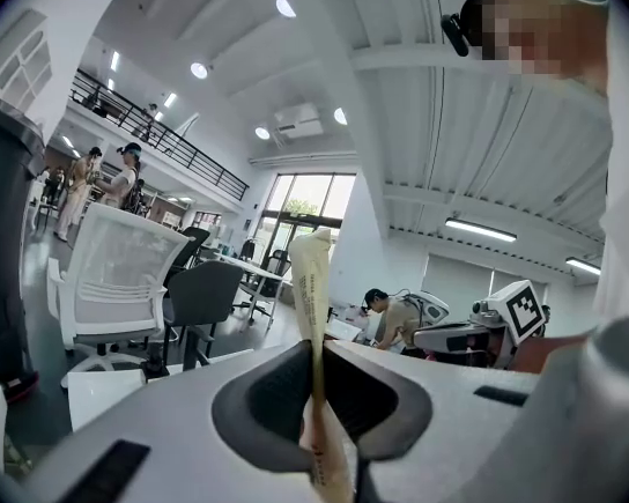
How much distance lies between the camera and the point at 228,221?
21.362 ft

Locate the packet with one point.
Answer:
[313, 293]

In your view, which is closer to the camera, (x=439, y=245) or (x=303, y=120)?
(x=439, y=245)

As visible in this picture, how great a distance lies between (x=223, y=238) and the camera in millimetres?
6333

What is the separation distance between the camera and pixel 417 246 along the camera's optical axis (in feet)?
13.034

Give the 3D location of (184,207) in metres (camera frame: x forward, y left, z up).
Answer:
(5.831, 5.078, 1.754)

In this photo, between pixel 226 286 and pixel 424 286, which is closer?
pixel 226 286

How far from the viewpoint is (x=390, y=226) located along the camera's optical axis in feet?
13.668

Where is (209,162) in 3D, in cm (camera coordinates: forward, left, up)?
(518.7, 361.6, 311.9)

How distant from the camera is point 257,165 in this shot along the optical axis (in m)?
6.801

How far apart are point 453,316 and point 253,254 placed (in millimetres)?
6104

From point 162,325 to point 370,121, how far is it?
7.074ft

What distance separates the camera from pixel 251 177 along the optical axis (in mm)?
6804

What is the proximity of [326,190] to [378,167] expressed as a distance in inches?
144.98

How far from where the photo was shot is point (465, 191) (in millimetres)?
1900

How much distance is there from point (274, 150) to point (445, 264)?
21.815ft

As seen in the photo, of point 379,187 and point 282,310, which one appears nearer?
point 379,187

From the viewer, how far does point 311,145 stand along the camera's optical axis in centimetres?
529.4
